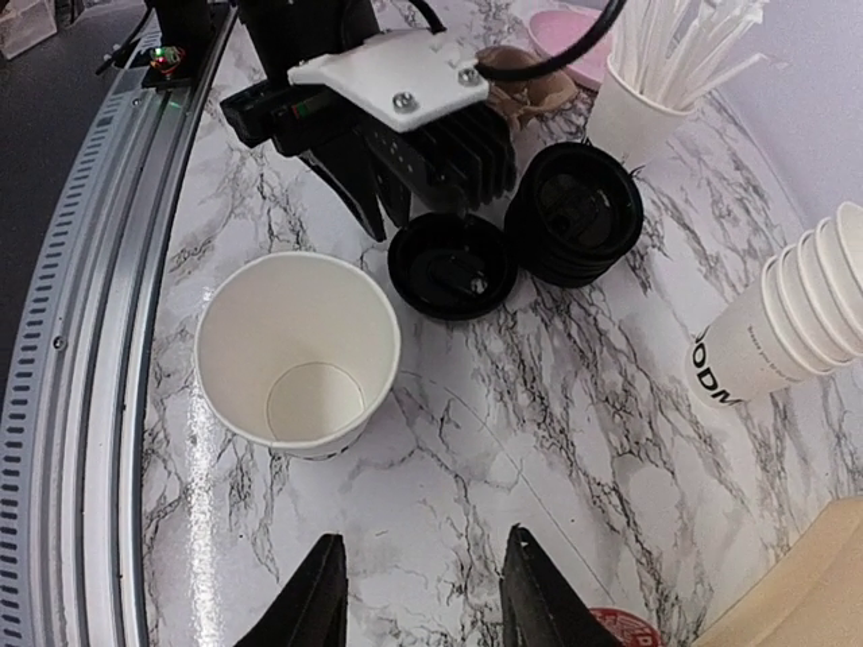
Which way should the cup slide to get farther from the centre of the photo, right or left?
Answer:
Right.
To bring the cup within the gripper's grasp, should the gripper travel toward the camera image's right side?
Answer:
Yes.
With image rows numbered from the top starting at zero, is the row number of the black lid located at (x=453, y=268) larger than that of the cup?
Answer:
Yes.
